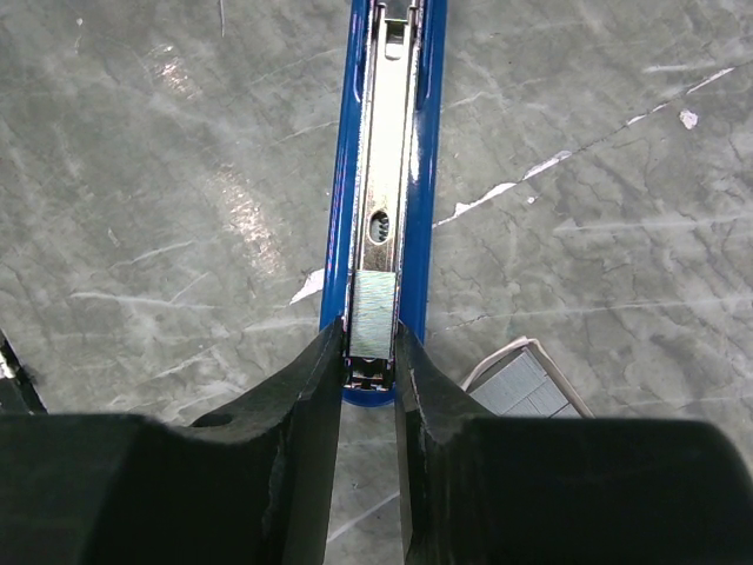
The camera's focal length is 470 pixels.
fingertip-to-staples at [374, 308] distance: 1.0 cm.
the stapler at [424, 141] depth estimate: 15.9 cm.
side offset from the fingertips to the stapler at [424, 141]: Right 1.8 cm.
